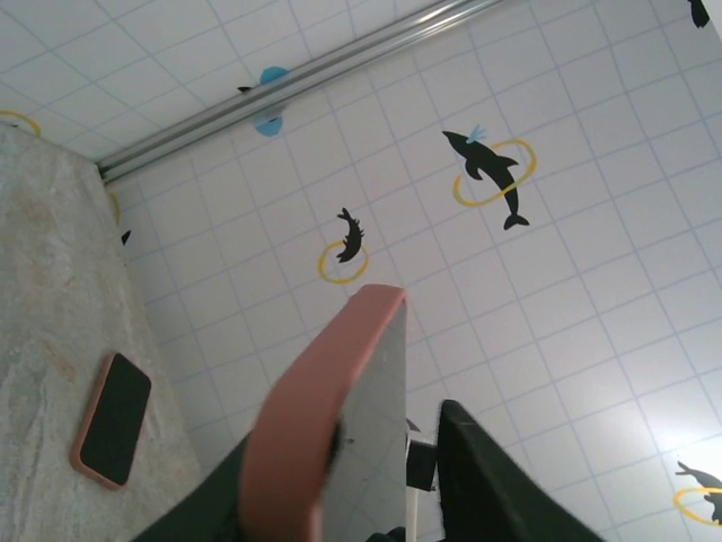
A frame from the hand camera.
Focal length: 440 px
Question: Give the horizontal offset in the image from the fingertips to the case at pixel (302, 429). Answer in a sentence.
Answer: With respect to the gripper tips, the lateral displacement of the case at pixel (302, 429) is 0.4 inches left.

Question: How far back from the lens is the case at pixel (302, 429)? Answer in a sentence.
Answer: The z-distance from the camera to the case at pixel (302, 429) is 2.4 inches.

